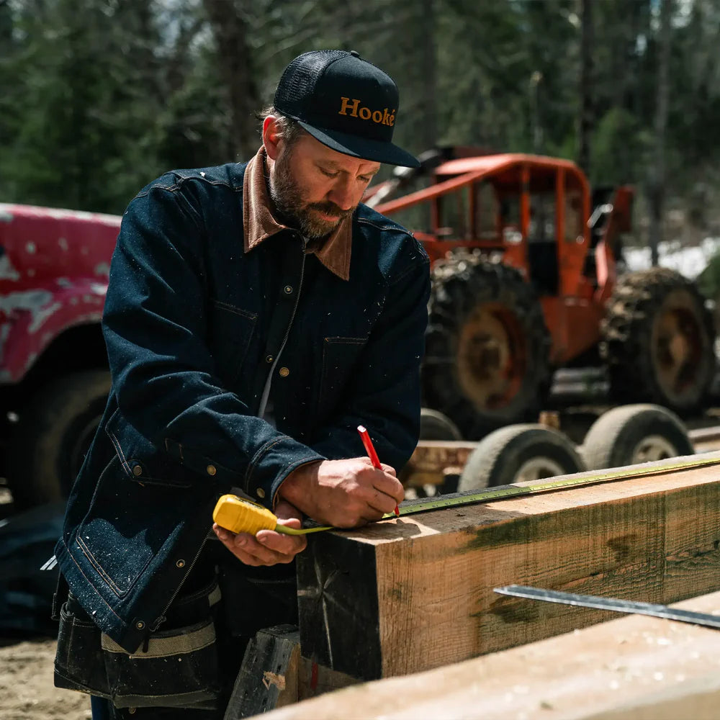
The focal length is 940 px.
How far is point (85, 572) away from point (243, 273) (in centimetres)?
80

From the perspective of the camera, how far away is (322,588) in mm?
1920

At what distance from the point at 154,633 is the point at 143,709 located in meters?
0.27

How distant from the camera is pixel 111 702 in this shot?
2484 mm

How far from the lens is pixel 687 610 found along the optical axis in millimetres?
1797

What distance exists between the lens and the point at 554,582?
82.7 inches

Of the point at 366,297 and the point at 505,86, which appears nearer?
the point at 366,297

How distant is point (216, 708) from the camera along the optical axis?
2.38 metres

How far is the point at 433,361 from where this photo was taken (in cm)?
772

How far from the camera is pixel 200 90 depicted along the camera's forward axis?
17.2 meters

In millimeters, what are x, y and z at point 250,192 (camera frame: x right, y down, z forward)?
(-270, -414, 2332)

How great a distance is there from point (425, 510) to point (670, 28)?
105ft

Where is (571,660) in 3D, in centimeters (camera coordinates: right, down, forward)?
(35, 50, 156)

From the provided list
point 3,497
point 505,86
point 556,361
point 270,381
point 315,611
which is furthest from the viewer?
point 505,86

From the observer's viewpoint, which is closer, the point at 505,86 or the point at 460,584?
the point at 460,584

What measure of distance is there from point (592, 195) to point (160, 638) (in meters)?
9.77

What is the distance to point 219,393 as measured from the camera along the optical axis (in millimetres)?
2025

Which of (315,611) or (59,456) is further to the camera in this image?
(59,456)

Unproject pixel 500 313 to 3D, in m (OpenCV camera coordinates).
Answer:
(1.25, -0.41, 8.34)

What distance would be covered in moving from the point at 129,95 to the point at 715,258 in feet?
47.0

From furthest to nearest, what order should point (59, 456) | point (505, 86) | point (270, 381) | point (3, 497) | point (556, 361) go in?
point (505, 86) → point (556, 361) → point (3, 497) → point (59, 456) → point (270, 381)

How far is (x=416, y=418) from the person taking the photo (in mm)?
2416

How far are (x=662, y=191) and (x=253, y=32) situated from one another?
1418 cm
